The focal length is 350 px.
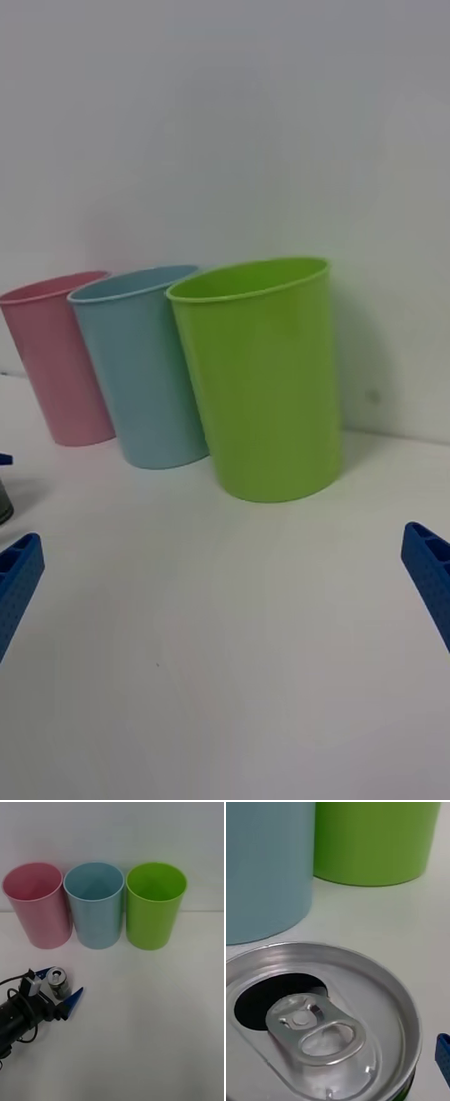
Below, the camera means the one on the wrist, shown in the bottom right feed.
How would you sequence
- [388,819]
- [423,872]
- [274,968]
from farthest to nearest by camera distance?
[423,872] → [388,819] → [274,968]

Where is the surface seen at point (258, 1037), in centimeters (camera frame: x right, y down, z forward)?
(-1.7, 1.9, 7.5)

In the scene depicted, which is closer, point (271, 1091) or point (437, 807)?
point (271, 1091)

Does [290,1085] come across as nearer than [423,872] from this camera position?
Yes

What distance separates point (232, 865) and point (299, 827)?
5.7 cm

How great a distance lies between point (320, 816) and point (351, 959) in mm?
260

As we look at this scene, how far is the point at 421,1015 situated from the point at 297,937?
0.379ft

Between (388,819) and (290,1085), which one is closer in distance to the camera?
(290,1085)

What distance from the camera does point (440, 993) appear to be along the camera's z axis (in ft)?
0.772

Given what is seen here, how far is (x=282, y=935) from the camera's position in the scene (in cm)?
28.2

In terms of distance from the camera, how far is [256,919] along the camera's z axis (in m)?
0.261

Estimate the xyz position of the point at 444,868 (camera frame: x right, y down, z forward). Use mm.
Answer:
(118, -93, 401)

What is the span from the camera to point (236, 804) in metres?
0.207

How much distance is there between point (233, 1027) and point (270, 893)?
19.1 centimetres

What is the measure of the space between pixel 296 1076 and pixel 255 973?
33 millimetres

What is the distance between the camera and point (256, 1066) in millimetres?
69

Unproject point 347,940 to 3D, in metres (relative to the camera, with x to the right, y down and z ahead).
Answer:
(0.007, -0.009, 0.282)

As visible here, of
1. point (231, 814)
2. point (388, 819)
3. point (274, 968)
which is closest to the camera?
point (274, 968)

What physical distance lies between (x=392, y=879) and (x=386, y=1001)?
0.286m

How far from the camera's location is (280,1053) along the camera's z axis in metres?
0.072

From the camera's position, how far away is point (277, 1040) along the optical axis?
0.242ft

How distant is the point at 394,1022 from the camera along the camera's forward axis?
0.080 metres

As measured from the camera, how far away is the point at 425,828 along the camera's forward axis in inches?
13.49
